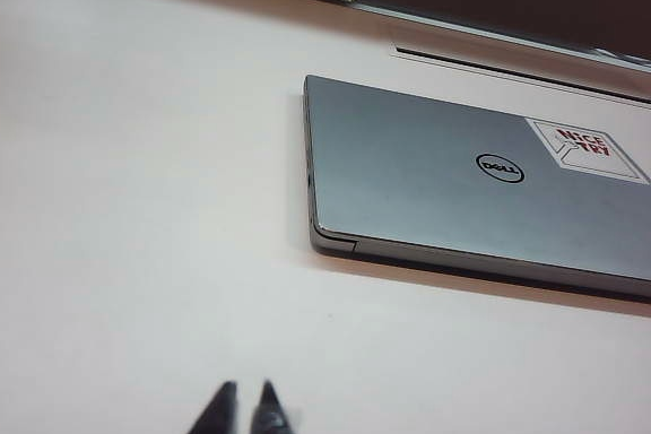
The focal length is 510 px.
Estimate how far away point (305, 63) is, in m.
0.566
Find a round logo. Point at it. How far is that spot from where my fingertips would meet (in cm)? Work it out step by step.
Where the fingertips would meet: at (248, 402), depth: about 9.5 cm
Round logo: at (496, 166), depth: about 43.3 cm
Ahead = object depth - fingertip depth = 43.3 - 9.5 = 33.8 cm
Right of the fingertips: about 17.6 cm
Down from the fingertips: about -6.3 cm
Total distance = sqrt(ahead^2 + right^2 + down^2) = sqrt(33.8^2 + 17.6^2 + (-6.3)^2) = 38.6 cm
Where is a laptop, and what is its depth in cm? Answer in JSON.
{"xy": [423, 181], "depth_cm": 39.0}
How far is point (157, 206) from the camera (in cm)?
33.5
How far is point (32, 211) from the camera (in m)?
0.308
